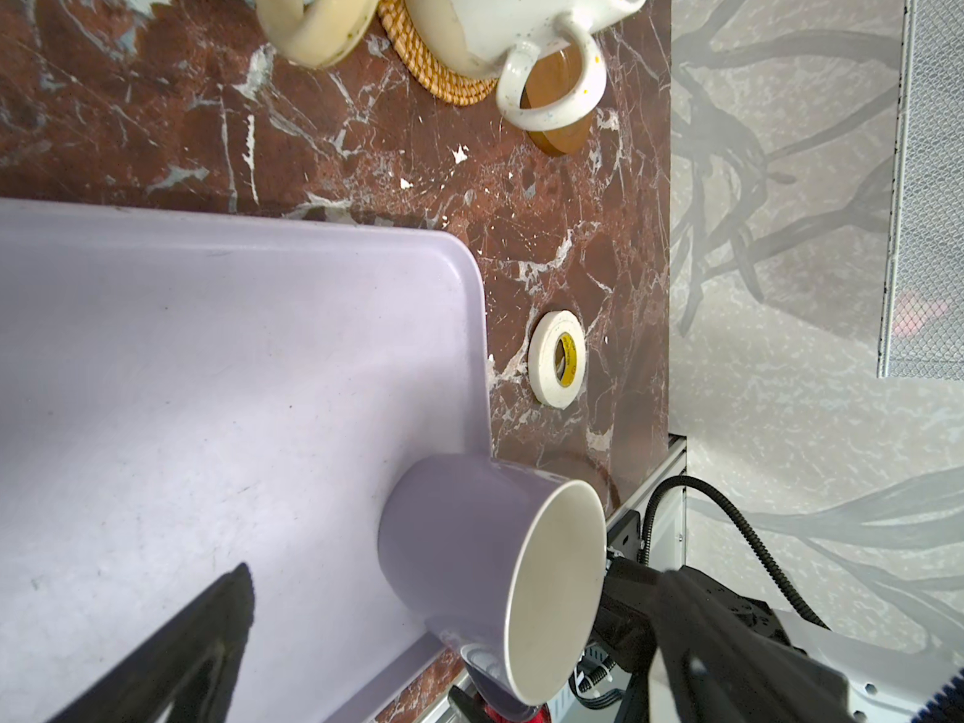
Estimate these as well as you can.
If the gripper moves 0.08 metres in the direction it points, is it still short of the tray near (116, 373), or not? no
How should I move — left/right, up/down — so the gripper aims at the tray (meters)? Reply in plain English. 0.108 metres to the left and 0.022 metres up to line up with the tray.
I need to know whether the lavender mug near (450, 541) is less than 0.04 metres from the hand's fingertips. no
